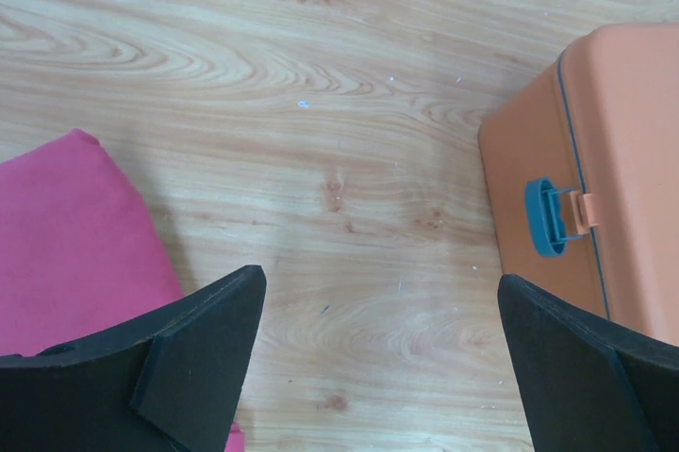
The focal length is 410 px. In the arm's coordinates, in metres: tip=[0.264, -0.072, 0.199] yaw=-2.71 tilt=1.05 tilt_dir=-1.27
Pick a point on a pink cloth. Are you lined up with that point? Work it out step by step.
Pink cloth: pixel (73, 267)
Where the gripper would land if lowered vertically: (330, 289)
Error right in the image ≈ -0.162 m
Error up in the image ≈ 0.007 m
Image right, in the arm's axes = (cos(yaw), sin(yaw)) = (cos(-2.71), sin(-2.71)) = (-0.908, -0.418)
Image up, in the arm's axes = (-sin(yaw), cos(yaw)) = (0.418, -0.908)
Move = error right × image right + error up × image up = -0.162 × (-0.908, -0.418) + 0.007 × (0.418, -0.908) = (0.150, 0.061) m
Target = tip + move = (0.264, -0.072) + (0.150, 0.061) = (0.414, -0.011) m
Length of the move = √(0.150² + 0.061²) = 0.162 m
Lined up (within 0.02 m)? 0.162 ≥ 0.02, so no
